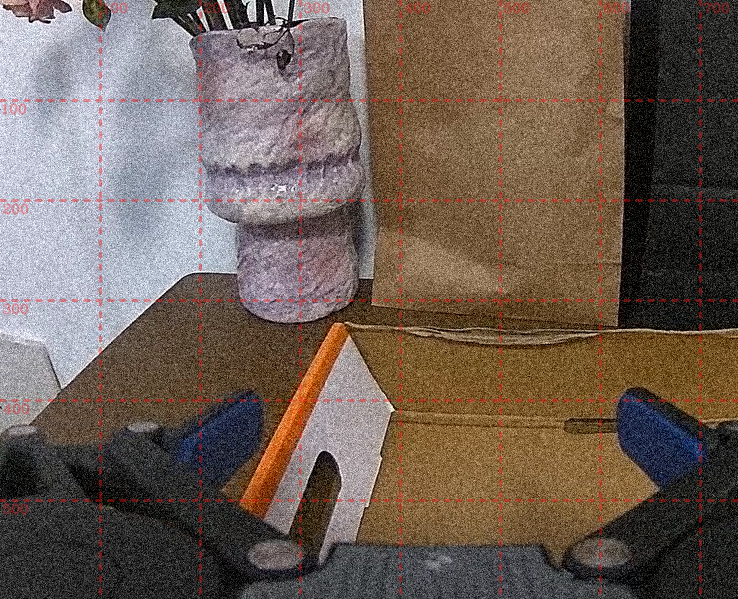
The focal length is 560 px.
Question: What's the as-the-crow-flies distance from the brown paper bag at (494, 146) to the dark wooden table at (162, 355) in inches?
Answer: 12.4 inches

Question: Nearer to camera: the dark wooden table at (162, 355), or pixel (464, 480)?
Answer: pixel (464, 480)

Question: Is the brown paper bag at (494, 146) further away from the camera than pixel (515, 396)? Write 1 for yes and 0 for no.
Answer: 1

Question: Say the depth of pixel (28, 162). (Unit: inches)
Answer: 24.5 inches

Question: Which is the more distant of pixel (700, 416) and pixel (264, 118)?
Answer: pixel (264, 118)

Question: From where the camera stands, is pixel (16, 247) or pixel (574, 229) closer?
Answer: pixel (574, 229)

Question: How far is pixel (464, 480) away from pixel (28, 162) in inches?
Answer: 26.0 inches

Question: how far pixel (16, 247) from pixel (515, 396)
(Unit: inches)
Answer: 28.6 inches

